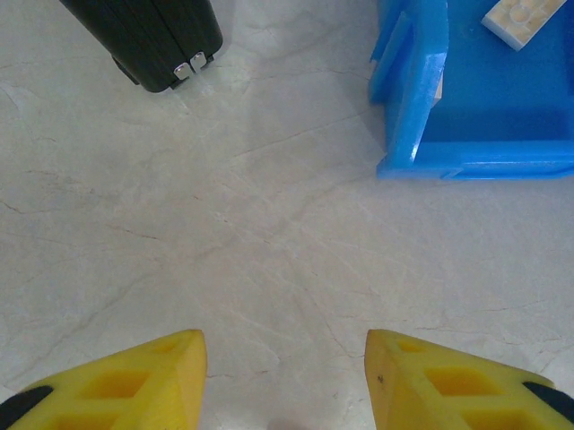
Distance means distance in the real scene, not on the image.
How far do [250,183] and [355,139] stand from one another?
0.081 meters

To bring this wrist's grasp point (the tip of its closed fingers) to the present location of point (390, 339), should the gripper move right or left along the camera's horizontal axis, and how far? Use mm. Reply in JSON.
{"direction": "right", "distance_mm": 25}

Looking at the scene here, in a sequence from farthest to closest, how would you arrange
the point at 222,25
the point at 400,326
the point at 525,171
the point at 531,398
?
the point at 222,25 > the point at 400,326 > the point at 525,171 > the point at 531,398

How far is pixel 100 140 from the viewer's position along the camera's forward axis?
10.12 inches

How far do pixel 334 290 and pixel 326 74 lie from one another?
15.5 cm

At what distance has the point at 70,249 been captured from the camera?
25.1 cm

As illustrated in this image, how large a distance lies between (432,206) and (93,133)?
0.250m

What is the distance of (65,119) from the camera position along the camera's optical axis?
25.9 cm

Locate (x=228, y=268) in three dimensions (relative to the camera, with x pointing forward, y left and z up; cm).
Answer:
(24.6, 3.7, -3.6)

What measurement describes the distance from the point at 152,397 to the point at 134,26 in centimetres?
18.1

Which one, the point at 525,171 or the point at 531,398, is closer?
the point at 531,398

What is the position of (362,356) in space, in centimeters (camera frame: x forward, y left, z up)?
(23.7, -5.5, -9.5)

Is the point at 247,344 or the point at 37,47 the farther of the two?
the point at 37,47

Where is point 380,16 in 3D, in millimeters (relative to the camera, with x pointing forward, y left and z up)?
(254, -72, 145)

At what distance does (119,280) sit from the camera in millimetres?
248

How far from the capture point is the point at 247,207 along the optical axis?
24.9 centimetres

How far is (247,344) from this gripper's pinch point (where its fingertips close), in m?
0.159

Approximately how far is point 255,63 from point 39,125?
16.7cm

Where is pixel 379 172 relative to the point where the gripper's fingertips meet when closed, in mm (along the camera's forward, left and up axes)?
(120, -58, 62)

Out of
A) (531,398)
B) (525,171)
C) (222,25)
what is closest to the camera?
(531,398)

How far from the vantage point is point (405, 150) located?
0.183 metres

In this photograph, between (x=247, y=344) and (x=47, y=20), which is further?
(x=47, y=20)

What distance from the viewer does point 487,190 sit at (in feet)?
0.799

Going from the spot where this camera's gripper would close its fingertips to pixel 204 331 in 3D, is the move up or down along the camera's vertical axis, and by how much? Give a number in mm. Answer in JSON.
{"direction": "down", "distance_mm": 44}

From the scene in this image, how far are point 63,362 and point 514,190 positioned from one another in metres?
0.337

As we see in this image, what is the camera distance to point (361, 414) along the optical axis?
234 mm

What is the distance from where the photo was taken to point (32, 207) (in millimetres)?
255
